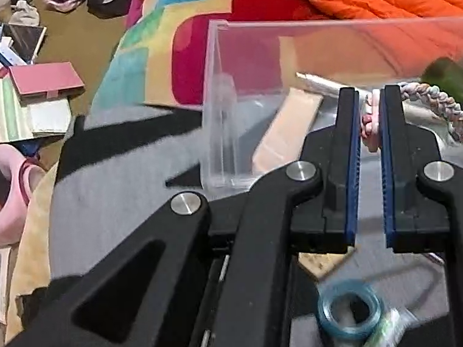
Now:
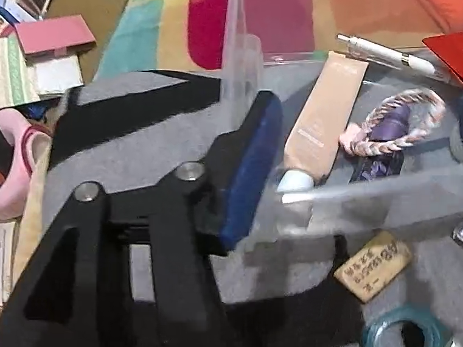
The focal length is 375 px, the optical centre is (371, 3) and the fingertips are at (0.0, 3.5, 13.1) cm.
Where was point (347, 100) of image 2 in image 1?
[304, 125]
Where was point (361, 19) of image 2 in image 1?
[321, 60]
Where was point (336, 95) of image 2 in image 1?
[295, 122]
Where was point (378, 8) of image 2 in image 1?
[336, 51]
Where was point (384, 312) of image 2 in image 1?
[336, 289]
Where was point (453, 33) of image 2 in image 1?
[403, 70]
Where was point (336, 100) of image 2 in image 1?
[295, 125]
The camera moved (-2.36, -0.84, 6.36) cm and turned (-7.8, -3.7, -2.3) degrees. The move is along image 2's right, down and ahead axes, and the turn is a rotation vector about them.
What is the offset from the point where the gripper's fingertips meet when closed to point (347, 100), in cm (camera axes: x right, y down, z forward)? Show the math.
In image 1: (304, 125)
Lens distortion: too large to triangulate
Depth by eye: about 25.1 cm
Right of the camera = (x - centre x) * depth / focal length = (347 - 371) * 25.1 / 375 = -1.6 cm
Down from the camera = (y - centre y) * depth / focal length = (100 - 3) * 25.1 / 375 = 6.5 cm
From the fingertips = (right, down, depth) - fingertips = (-1.6, 6.5, 25.1) - (0.0, 3.5, 13.1) = (-1.6, 3.0, 12.0) cm
Between the fingers? no
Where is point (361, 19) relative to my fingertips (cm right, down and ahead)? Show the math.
In image 1: (321, 60)
Lens distortion: too large to triangulate
Depth by eye: about 28.4 cm
Right of the camera = (x - centre x) * depth / focal length = (361 - 371) * 28.4 / 375 = -0.8 cm
Down from the camera = (y - centre y) * depth / focal length = (19 - 3) * 28.4 / 375 = 1.2 cm
From the fingertips = (right, down, depth) - fingertips = (-0.8, 1.2, 28.4) - (0.0, 3.5, 13.1) = (-0.8, -2.3, 15.3) cm
Between the fingers? no
